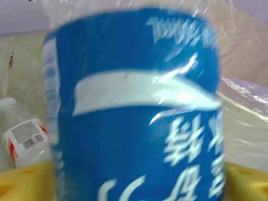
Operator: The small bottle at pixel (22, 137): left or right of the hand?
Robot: Left.
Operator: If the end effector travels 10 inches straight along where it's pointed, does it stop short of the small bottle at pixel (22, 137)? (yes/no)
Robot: No.
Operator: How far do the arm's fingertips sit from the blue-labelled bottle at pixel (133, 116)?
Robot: 0.043 metres.
